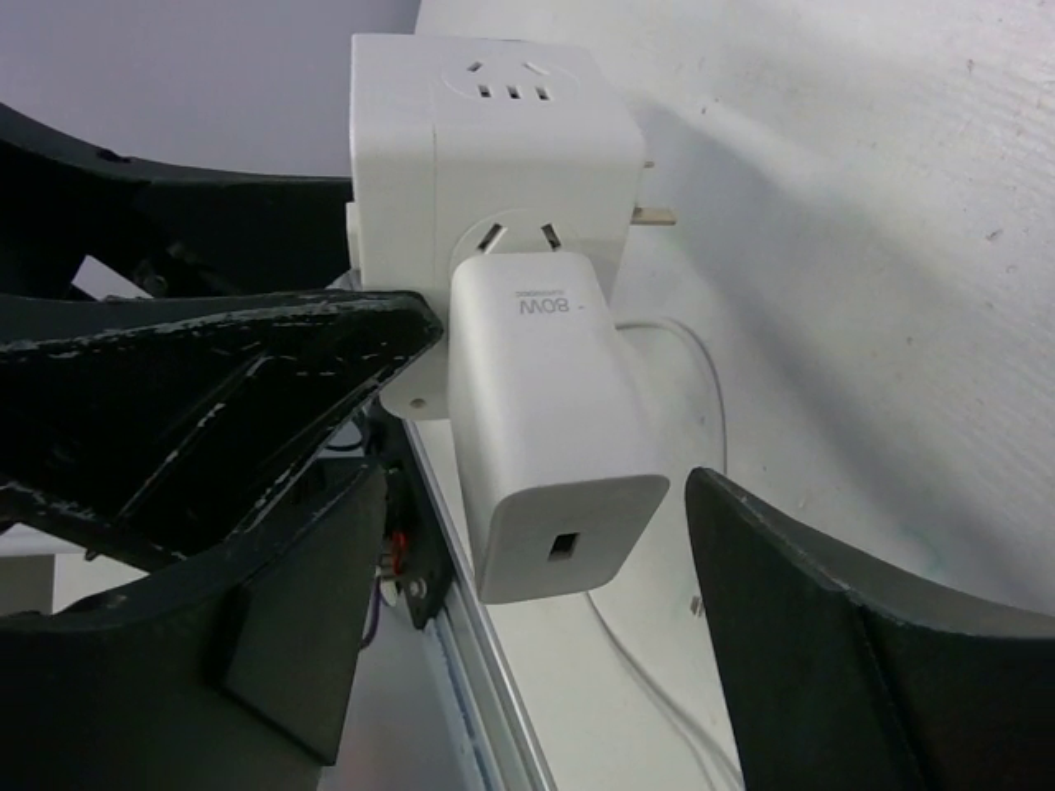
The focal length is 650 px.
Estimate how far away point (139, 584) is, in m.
0.083
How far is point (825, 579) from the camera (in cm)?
8.3
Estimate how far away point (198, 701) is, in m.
0.070
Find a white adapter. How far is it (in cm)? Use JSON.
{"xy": [566, 485], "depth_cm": 10.5}
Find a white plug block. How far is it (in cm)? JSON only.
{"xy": [497, 147], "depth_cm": 12.4}
